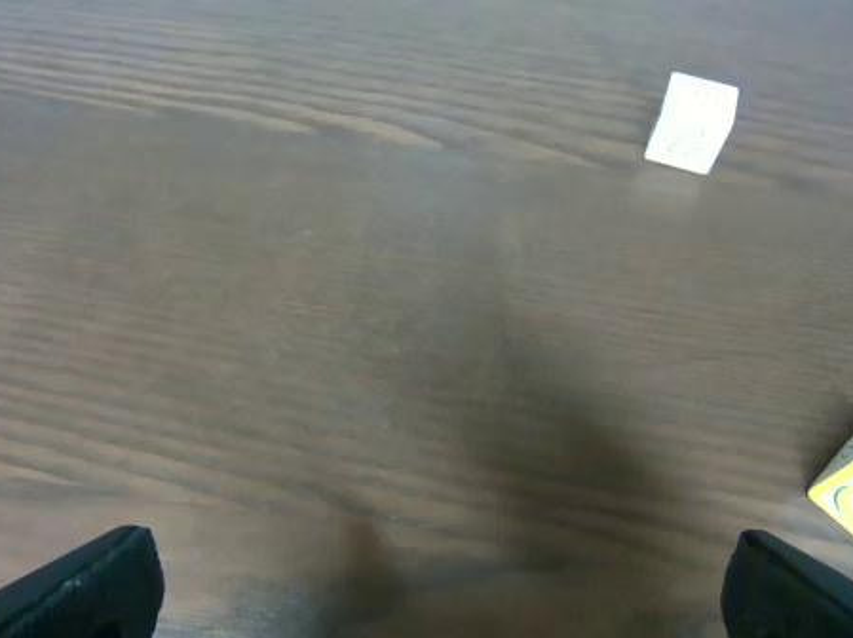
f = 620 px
[request] Which vertical line of a 3x3 composition grid lies farther from the white block at <690, 124>: right or left?
[reply] left
[request] Would the white block at <690, 124> appear on the right or left if this photo were shown unmirrored?
[reply] right
